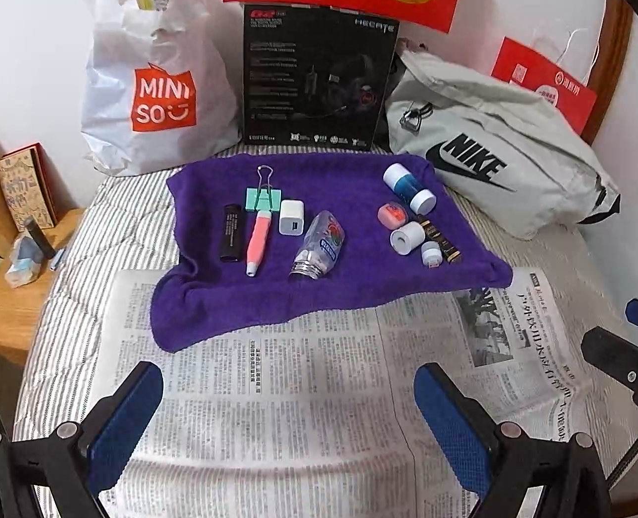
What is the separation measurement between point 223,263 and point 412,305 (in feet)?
0.661

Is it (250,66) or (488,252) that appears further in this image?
(250,66)

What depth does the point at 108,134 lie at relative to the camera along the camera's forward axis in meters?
0.326

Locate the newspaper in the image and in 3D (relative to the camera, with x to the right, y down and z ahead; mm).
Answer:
[293, 430], at (-18, 134, 213)

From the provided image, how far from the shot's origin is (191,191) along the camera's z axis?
0.332 m

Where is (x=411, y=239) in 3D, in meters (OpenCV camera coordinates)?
(0.103, -0.022, 0.328)

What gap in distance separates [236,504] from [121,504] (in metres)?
0.097

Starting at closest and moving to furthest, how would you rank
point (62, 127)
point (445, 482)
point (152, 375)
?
1. point (152, 375)
2. point (445, 482)
3. point (62, 127)

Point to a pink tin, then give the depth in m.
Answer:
[393,213], 0.359 m

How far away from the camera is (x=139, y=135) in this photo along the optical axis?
0.329 m

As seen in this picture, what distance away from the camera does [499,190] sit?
1.266 feet

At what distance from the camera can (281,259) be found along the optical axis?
0.318 metres

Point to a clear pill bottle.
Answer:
[319,245]

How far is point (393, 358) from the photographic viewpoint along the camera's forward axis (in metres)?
0.267

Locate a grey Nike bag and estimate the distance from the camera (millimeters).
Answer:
(492, 151), 371 millimeters

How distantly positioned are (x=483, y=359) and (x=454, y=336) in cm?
4.3

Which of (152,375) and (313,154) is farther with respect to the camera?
(313,154)

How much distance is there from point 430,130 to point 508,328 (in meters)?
0.303

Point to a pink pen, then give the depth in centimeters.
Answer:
[258, 243], 31.3 centimeters

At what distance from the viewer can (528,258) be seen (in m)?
0.390

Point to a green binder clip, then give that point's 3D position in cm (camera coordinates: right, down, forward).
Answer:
(262,196), at (-6.7, -7.6, 35.5)

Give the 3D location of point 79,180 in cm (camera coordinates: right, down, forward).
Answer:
(-55.1, -19.6, 53.4)

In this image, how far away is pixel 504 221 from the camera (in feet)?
1.344
